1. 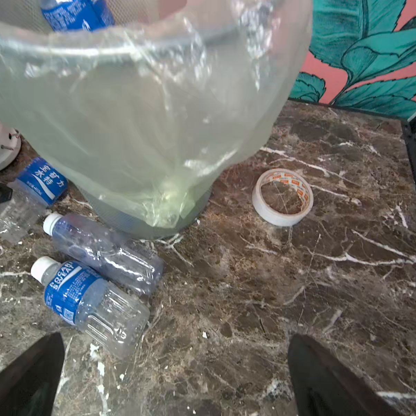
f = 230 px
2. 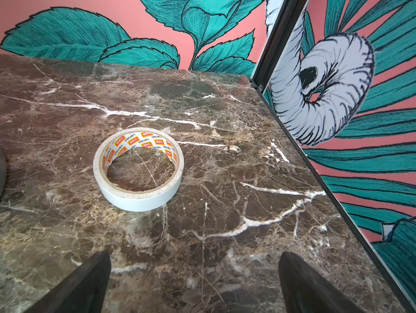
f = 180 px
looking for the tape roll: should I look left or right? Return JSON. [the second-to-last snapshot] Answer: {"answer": "right"}
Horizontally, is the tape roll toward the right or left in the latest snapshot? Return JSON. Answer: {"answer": "left"}
